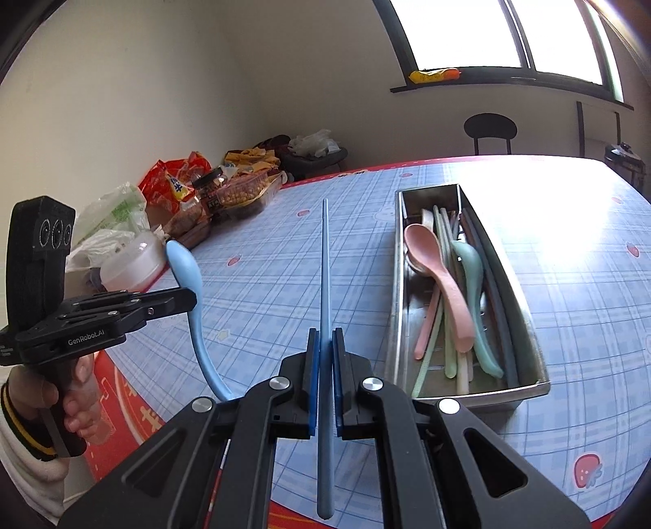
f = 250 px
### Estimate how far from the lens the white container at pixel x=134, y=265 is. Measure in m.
Around 0.449 m.

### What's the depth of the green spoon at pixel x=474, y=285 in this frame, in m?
Looks like 0.181 m.

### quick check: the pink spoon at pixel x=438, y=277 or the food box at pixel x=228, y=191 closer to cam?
The pink spoon is nearer.

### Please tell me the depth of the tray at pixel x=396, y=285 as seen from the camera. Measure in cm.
18.3 cm.

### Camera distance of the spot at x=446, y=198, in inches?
11.8 in.

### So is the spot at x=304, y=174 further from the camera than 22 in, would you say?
yes

